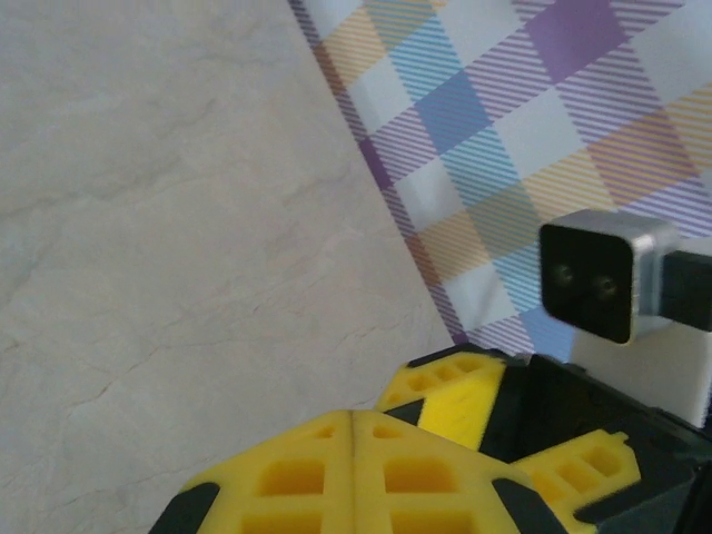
**Estimate depth: the point at [651, 146]. I need it in centimeters. Digits only.**
51.8

**Estimate depth: the point at [458, 62]. I need it in centimeters. Digits only.**
61.1

**Estimate depth: the point at [117, 447]. I need it in centimeters. Digits only.**
26.3

**Estimate depth: the point at [566, 315]. I need it in centimeters. Digits only.**
17.1

**Estimate depth: the point at [102, 365]. I need it in centimeters. Digits only.**
27.4

**Estimate depth: the point at [158, 375]. I need it in centimeters. Digits only.**
29.8

**How much distance separates the camera from the point at [178, 130] in centimeters? Digits only.**
39.5

